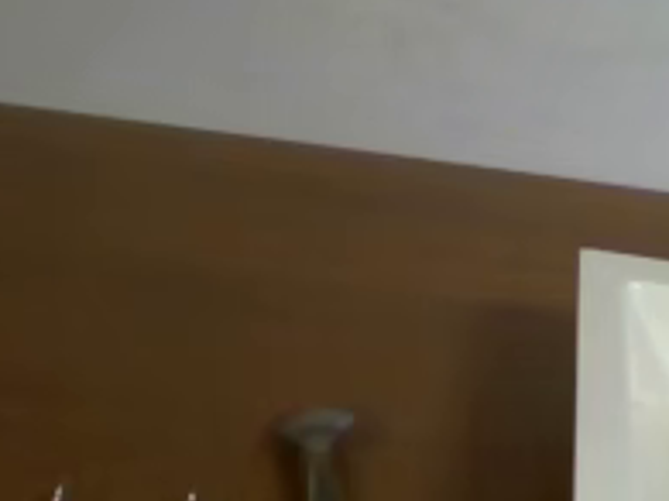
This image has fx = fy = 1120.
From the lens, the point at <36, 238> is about 51.5 centimetres away.
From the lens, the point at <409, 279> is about 50.0 centimetres away.
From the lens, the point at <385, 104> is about 61.6 centimetres away.
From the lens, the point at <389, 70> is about 60.7 centimetres away.
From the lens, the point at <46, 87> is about 65.0 centimetres away.
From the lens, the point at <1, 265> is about 49.1 centimetres away.
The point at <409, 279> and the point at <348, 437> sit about 12.2 centimetres from each other.
